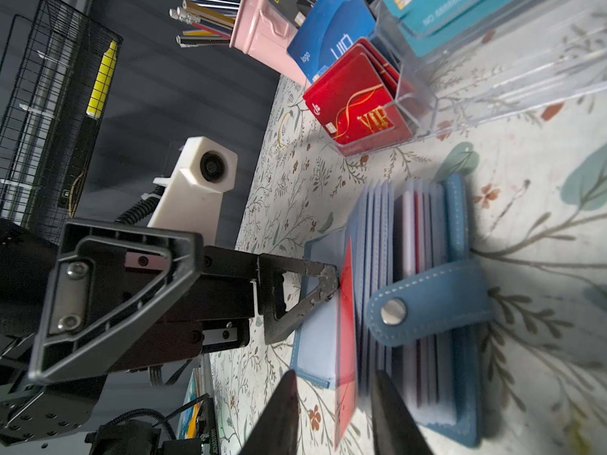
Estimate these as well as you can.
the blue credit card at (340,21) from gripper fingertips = 17.7 centimeters
